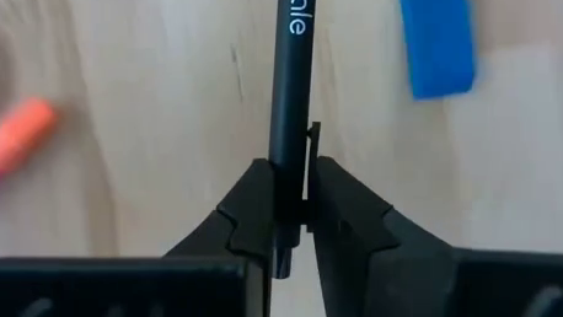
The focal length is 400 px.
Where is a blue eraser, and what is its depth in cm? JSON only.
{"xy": [437, 22], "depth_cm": 13.7}
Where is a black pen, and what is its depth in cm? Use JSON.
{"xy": [293, 47], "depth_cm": 9.3}
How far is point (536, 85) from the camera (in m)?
0.14
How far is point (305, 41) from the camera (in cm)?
9.3
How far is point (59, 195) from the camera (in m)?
0.13
